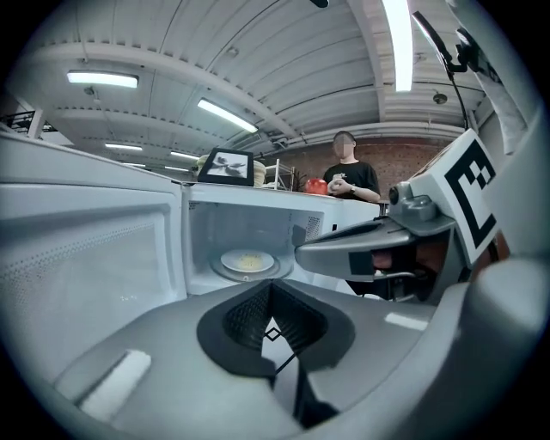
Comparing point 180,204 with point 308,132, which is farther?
point 308,132

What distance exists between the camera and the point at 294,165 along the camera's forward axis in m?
3.080

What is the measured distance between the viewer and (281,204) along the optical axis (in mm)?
259

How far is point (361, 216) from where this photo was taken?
27.0 centimetres

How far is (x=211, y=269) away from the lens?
0.318 m

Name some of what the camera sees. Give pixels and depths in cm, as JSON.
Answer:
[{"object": "person", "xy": [348, 176], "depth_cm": 102.6}]

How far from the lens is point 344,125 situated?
7.319 feet

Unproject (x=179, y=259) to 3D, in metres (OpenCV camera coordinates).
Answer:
(-0.168, 0.076, 0.198)

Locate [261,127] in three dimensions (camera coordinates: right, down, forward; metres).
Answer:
(-0.253, -2.070, 2.650)

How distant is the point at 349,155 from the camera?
3.435ft

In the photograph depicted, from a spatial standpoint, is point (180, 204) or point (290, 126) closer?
point (180, 204)

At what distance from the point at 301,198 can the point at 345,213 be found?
11.7 centimetres

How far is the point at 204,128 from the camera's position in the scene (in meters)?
2.533

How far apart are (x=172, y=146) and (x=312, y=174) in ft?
13.382

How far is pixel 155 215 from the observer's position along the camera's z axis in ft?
0.473

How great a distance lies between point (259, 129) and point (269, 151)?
0.812 m

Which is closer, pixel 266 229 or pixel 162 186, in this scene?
pixel 162 186
